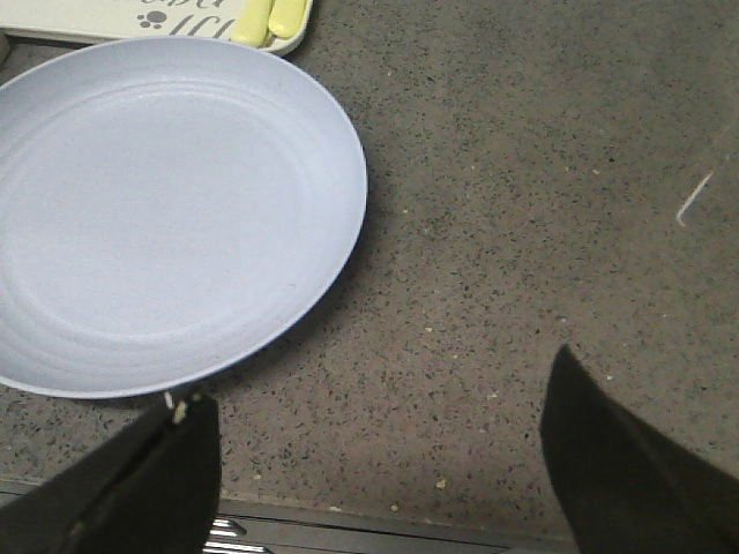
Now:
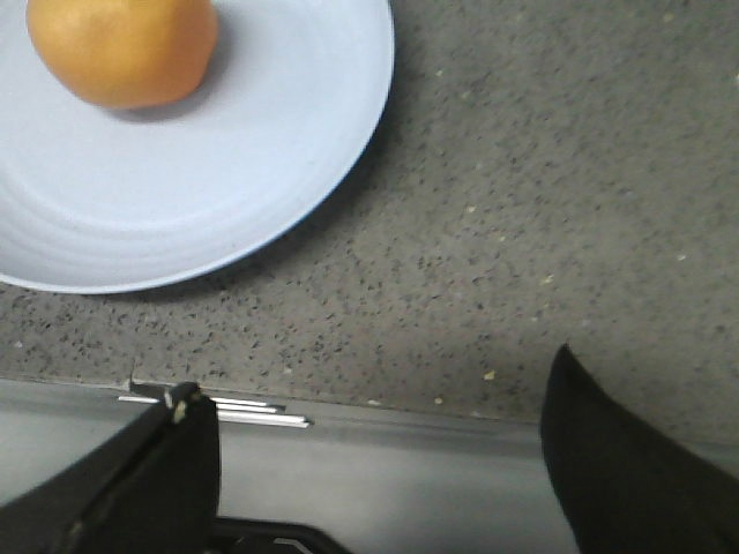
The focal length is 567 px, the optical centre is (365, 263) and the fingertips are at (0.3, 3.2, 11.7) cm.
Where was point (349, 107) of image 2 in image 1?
[327, 237]
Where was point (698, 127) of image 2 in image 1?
[622, 265]
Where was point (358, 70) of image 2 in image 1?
[337, 207]
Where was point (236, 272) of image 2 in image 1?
[217, 382]
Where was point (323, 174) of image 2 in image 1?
[302, 294]
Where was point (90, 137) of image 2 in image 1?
[96, 258]
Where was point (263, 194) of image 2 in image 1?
[247, 311]
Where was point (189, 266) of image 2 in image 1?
[176, 375]
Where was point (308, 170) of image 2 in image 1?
[289, 291]
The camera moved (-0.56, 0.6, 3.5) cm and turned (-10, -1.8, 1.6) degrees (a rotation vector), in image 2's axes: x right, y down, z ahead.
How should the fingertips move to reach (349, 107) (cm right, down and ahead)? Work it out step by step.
Match in image 1: (327, 237)
Lens distortion: small
Corrected for the turn = (327, 237) rotated by (10, 1.8, -1.6) degrees = (342, 137)
Shift in y = 137 - 107 = 30 px
Pixels from centre = 137 - 263 = -126 px
Depth = (focal length × move down - pixels from centre × move ahead) / shift = (567 × 0.6 - (-126) × 3.5) / 30 = (340.2 - (-441)) / 30 = 781.2 / 30 = 26.0 cm
Right of the camera = (x - centre x) × depth / focal length = (349 - 365) × 26.0 / 567 = -0.7 cm
Down from the camera = (y - centre y) × depth / focal length = (107 - 263) × 26.0 / 567 = -7.2 cm
From the fingertips = (right, down, depth) - fingertips = (-0.7, -7.2, 26.0) - (0.3, 3.2, 11.7) = (-1.0, -10.4, 14.3) cm
Between the fingers? no
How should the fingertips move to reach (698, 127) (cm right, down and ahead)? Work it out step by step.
Match in image 1: (622, 265)
Lens distortion: small
Corrected for the turn = (622, 265) rotated by (10, 1.8, -1.6) degrees = (647, 157)
Shift in x = 647 - 698 = -51 px
Pixels from centre = 647 - 365 = 282 px
Depth = (focal length × move right - pixels from centre × move ahead) / shift = (567 × (-0.56) - 282 × 3.5) / (-51) = (-317.52 - 987) / (-51) = -1304.52 / (-51) = 25.6 cm
Right of the camera ≈ 14.9 cm
Down from the camera ≈ -6.0 cm
From the fingertips = (right, down, depth) - fingertips = (14.9, -6.0, 25.6) - (0.3, 3.2, 11.7) = (14.6, -9.2, 13.9) cm
Between the fingers? no
